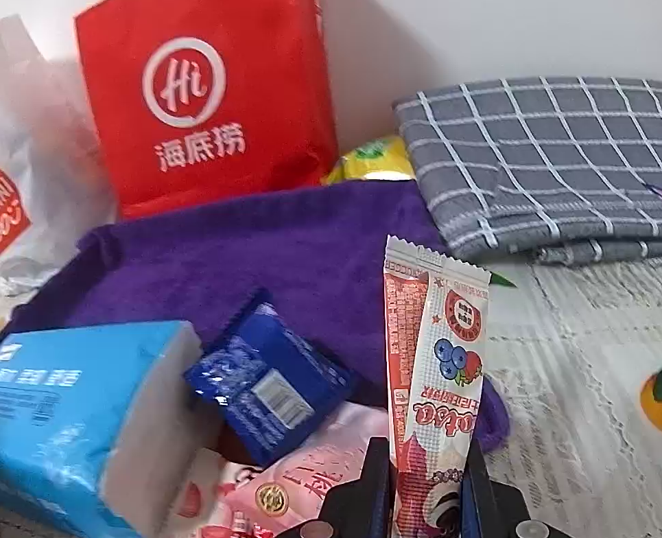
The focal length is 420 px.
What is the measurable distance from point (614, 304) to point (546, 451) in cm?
12.4

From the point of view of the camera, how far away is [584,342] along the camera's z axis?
0.625ft

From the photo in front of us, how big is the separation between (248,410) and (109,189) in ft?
1.298

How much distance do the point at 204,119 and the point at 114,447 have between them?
0.308 m

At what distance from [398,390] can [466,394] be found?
1.7 cm

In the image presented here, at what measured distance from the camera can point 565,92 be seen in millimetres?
360

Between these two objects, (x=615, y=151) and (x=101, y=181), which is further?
(x=101, y=181)

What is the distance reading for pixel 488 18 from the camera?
373mm

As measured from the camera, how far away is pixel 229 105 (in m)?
0.350

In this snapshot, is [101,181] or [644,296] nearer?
[644,296]

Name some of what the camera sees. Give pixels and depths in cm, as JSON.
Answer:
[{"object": "blue snack pack", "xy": [268, 388], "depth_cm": 15.4}, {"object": "folded grey checked cloth", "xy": [567, 162], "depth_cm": 31.5}]

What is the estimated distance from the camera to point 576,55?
0.371 metres

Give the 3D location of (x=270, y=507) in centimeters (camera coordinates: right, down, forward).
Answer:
(-2.3, 7.6, 12.3)

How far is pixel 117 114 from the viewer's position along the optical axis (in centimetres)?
36.3

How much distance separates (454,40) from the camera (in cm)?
39.1

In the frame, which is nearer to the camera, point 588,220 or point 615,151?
point 588,220

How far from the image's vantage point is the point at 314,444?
144 millimetres

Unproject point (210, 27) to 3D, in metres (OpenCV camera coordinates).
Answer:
(-0.113, -0.210, 0.314)
